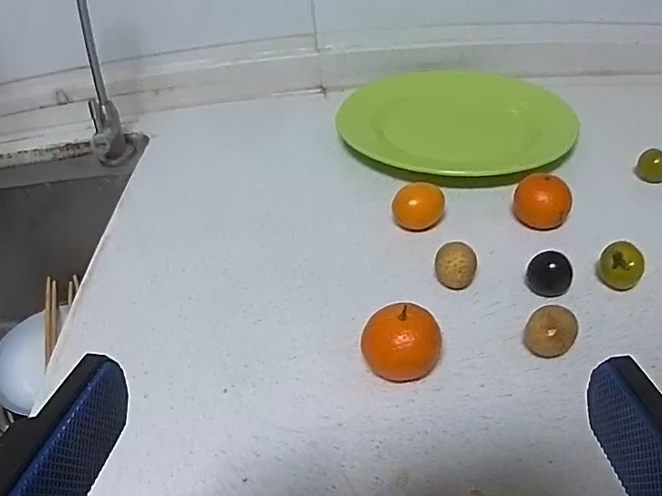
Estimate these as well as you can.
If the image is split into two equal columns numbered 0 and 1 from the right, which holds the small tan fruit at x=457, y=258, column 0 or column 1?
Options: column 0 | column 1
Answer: column 0
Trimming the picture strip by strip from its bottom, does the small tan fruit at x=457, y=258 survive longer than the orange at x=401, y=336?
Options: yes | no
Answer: yes
